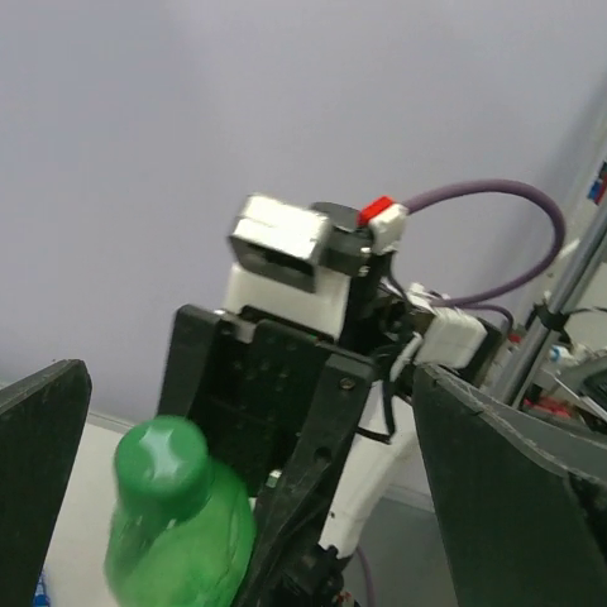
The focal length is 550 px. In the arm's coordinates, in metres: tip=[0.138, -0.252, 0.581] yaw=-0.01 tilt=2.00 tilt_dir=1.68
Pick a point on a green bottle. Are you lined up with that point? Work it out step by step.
Green bottle: pixel (182, 524)
Going straight down, the gripper lands at: (191, 565)
Gap right in the image ≈ -0.006 m
Gap up in the image ≈ 0.002 m
Image right, in the arm's axes = (cos(yaw), sin(yaw)) = (cos(-0.01), sin(-0.01)) = (1.000, -0.010)
Image up, in the arm's axes = (-sin(yaw), cos(yaw)) = (0.010, 1.000)
Move = gap right * image right + gap up * image up = -0.006 * (1.000, -0.010) + 0.002 * (0.010, 1.000) = (-0.006, 0.002) m
Goal = tip + move = (0.138, -0.252) + (-0.006, 0.002) = (0.132, -0.250) m
Distance to move = sqrt((-0.006)^2 + 0.002^2) = 0.006 m
Lined up (within 0.02 m)? 0.006 < 0.02, so yes
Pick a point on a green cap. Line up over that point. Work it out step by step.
Green cap: pixel (161, 455)
Going straight down, the gripper lands at: (191, 565)
Gap right in the image ≈ -0.018 m
Gap up in the image ≈ 0.006 m
Image right, in the arm's axes = (cos(yaw), sin(yaw)) = (cos(-0.01), sin(-0.01)) = (1.000, -0.010)
Image up, in the arm's axes = (-sin(yaw), cos(yaw)) = (0.010, 1.000)
Move = gap right * image right + gap up * image up = -0.018 * (1.000, -0.010) + 0.006 * (0.010, 1.000) = (-0.018, 0.006) m
Goal = tip + move = (0.138, -0.252) + (-0.018, 0.006) = (0.120, -0.246) m
Distance to move = sqrt((-0.018)^2 + 0.006^2) = 0.019 m
Lined up to begin with (within 0.02 m)? 0.019 < 0.02, so yes
